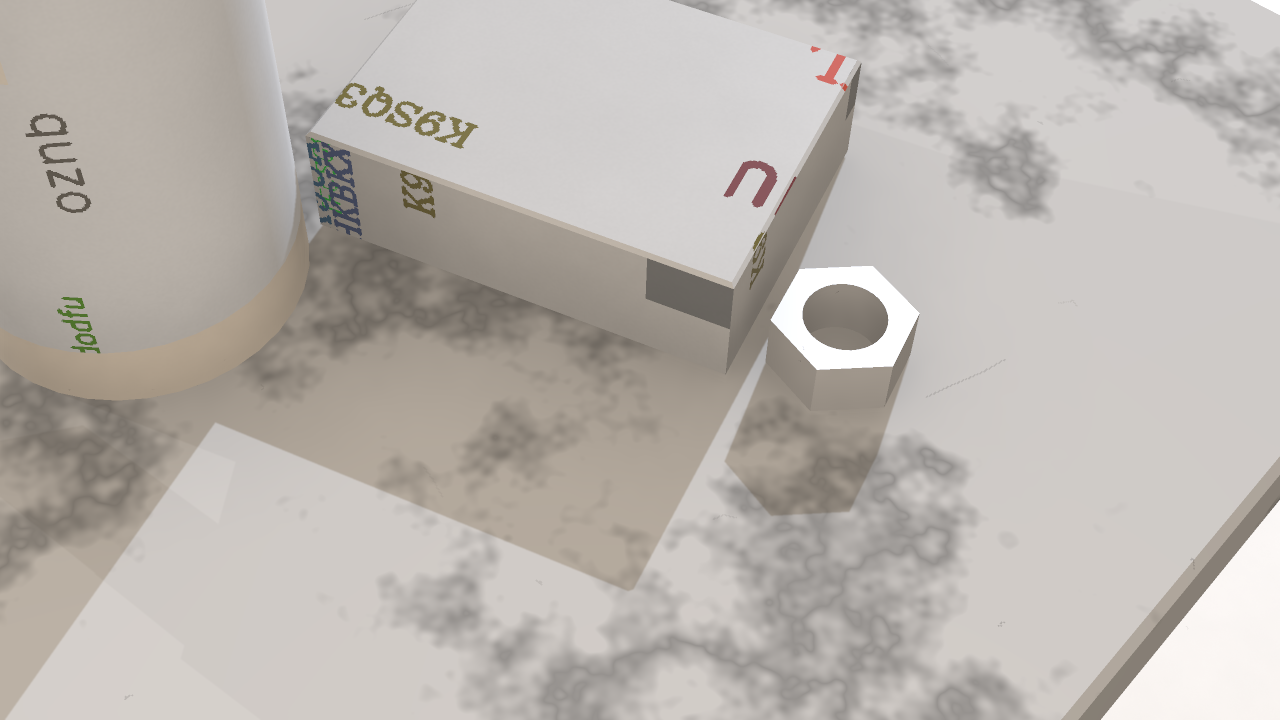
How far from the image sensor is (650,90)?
37.2cm

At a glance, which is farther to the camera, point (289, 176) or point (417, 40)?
point (417, 40)

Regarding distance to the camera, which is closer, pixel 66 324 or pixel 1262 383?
pixel 66 324

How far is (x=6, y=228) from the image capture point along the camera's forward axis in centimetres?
31.7

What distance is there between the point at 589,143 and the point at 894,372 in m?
0.076

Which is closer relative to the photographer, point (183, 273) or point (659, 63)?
point (183, 273)

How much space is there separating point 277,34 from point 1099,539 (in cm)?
21.9

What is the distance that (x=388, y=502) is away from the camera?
342mm

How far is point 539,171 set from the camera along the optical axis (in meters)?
0.357

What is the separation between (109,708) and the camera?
31.4cm

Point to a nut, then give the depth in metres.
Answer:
(851, 310), 0.366 metres

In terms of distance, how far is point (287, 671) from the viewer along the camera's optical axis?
0.319 metres

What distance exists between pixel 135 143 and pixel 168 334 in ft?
0.163

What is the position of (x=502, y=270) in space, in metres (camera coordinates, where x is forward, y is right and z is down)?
(0.368, -0.028, -0.018)

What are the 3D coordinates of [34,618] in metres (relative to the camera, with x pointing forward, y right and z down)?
(0.325, -0.109, 0.046)

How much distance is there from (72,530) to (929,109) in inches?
8.15

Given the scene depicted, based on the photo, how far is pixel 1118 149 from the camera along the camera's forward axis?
40.4 centimetres

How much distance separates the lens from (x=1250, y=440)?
35.5 cm
